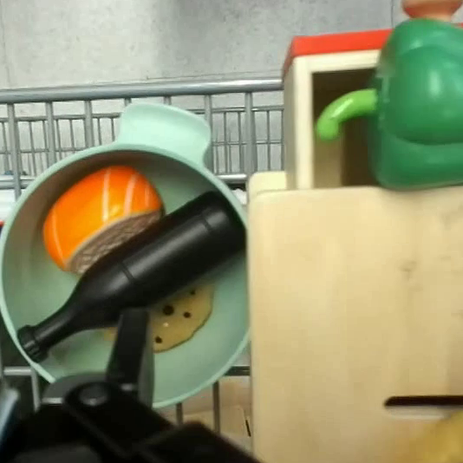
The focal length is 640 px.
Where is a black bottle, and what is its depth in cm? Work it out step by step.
Position in the image: (198, 235)
Opposite edges: (21, 346), (237, 212)
Size in pixels = sqrt((237 - 21)^2 + (346 - 212)^2) = 254 px
Physical size: about 10.9 cm
Depth = focal length * physical size / size in pixels = 640 * 10.9 / 254 = 27.5 cm
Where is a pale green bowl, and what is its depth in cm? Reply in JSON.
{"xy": [163, 144], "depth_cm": 25.9}
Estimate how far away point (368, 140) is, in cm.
19.5
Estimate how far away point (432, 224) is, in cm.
20.2
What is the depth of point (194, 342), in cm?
31.1
